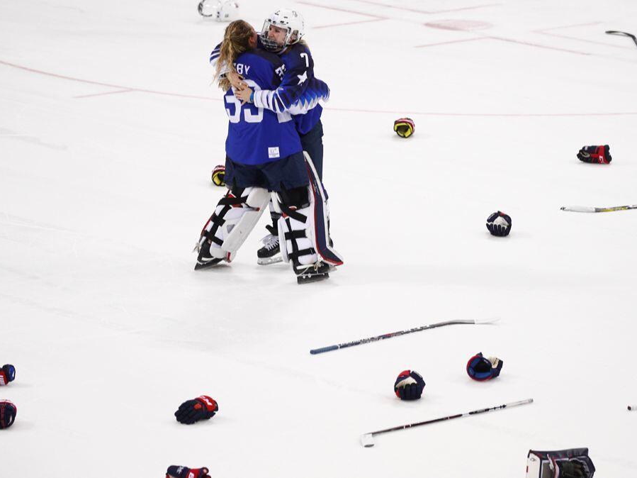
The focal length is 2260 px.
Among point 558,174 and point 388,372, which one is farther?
point 558,174

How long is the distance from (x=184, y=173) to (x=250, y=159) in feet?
14.1

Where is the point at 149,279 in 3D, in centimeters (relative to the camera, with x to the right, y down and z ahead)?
(-87, 21, 1170)

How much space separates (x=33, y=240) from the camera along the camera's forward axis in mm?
12852

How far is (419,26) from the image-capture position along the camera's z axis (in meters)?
27.4

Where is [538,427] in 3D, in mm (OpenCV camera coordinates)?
(817, 700, 8414)

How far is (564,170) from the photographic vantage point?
15.9 meters

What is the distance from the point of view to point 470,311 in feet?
35.3

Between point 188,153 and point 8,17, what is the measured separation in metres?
10.7

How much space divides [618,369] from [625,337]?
706mm

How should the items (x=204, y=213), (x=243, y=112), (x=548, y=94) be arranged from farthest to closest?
(x=548, y=94) > (x=204, y=213) > (x=243, y=112)

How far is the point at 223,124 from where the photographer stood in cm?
1842

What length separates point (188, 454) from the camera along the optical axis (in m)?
8.07

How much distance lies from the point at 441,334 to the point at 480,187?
16.5ft

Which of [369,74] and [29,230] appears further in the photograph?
[369,74]

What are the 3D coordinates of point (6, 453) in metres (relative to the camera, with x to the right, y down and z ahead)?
(-1.11, 0.76, 8.04)

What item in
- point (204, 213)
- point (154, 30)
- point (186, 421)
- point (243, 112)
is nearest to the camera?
point (186, 421)

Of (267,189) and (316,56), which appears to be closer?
(267,189)

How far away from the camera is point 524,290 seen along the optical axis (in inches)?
446

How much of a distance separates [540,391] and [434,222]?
4.80 meters

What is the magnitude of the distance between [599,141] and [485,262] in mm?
5446

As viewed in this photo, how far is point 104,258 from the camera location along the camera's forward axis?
1230 cm

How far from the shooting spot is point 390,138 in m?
17.7
